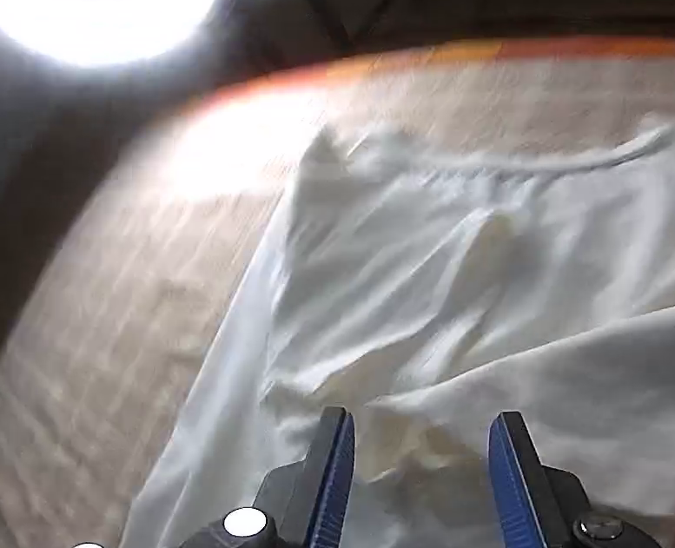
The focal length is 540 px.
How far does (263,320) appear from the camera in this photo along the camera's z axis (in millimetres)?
274

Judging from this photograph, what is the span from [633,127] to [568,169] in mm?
43

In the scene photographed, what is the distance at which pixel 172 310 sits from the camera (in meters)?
0.33

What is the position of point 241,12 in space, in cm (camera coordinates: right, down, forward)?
(-10.9, -27.5, 51.6)

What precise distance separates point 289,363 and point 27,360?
1.066 ft

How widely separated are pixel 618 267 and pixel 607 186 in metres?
0.04

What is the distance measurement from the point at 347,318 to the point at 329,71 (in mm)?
250

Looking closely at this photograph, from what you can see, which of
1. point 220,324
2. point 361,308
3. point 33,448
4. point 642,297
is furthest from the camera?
point 33,448

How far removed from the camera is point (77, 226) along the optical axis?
20.66 inches

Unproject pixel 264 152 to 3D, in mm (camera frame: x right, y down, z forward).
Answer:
(-54, -87, 377)

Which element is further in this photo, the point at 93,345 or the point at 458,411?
the point at 93,345

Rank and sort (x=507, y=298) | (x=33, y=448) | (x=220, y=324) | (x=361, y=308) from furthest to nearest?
(x=33, y=448) → (x=220, y=324) → (x=361, y=308) → (x=507, y=298)

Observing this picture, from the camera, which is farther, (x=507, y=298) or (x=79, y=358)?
(x=79, y=358)

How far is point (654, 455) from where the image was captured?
0.483ft

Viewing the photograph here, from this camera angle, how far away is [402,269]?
0.23 metres

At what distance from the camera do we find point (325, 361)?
221 millimetres

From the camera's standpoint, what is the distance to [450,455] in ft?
0.58

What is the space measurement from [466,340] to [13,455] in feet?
1.19

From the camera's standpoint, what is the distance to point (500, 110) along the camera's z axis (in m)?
0.28

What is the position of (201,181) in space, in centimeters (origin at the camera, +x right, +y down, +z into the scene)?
(-10.6, -7.1, 40.4)

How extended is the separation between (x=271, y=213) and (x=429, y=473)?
197 millimetres

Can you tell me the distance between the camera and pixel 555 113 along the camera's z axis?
0.26 m

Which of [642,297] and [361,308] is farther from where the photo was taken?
[361,308]
